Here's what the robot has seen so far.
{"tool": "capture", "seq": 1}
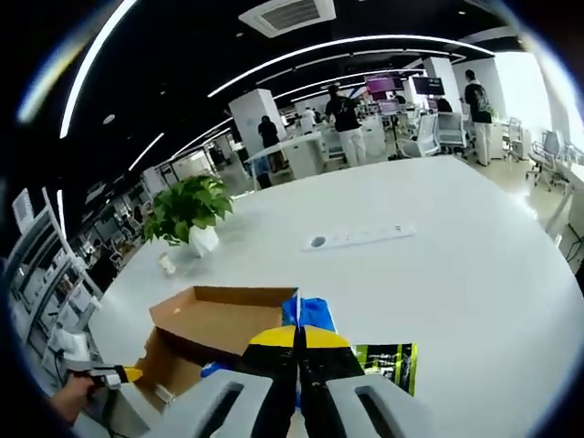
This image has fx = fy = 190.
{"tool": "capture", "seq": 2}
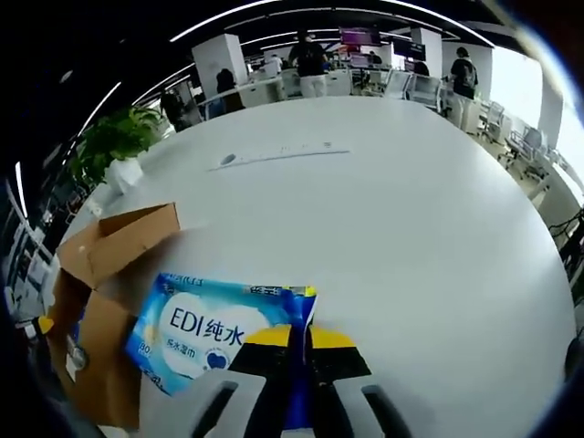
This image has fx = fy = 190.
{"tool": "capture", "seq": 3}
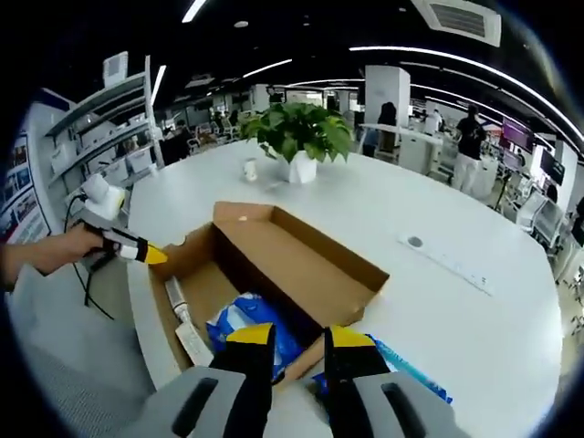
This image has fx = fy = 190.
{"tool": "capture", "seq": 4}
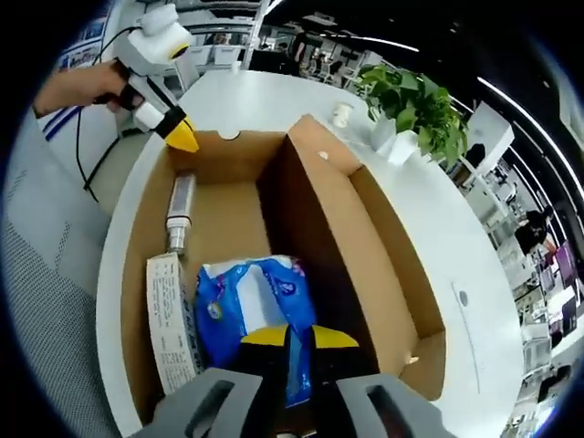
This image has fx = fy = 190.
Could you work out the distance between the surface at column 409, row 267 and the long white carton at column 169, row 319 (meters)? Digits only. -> 0.27
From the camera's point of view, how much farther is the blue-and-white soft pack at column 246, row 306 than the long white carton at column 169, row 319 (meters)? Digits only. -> 0.03
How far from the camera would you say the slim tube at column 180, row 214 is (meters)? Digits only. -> 0.18
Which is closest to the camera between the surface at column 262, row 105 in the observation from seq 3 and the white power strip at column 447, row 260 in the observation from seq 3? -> white power strip at column 447, row 260 in the observation from seq 3
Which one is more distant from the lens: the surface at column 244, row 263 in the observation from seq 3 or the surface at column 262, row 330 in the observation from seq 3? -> surface at column 244, row 263 in the observation from seq 3
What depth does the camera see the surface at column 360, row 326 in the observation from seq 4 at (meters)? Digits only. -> 0.12
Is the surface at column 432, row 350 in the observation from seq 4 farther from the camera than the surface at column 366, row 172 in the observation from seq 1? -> No
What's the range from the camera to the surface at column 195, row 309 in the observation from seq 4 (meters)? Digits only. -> 0.13
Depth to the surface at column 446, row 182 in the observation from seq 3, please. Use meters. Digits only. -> 2.28
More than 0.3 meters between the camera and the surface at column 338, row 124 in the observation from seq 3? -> Yes
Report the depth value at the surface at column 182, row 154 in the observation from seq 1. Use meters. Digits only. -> 5.06
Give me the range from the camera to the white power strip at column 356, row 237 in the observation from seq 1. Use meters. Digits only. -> 0.48
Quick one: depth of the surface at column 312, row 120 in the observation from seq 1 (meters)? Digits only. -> 4.90
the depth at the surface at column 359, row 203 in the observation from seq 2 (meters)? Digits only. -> 0.25
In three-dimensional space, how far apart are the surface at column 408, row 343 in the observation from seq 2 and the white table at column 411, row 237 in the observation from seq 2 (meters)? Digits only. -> 0.12
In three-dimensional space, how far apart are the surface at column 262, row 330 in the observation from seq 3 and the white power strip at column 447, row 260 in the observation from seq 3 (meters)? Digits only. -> 0.45
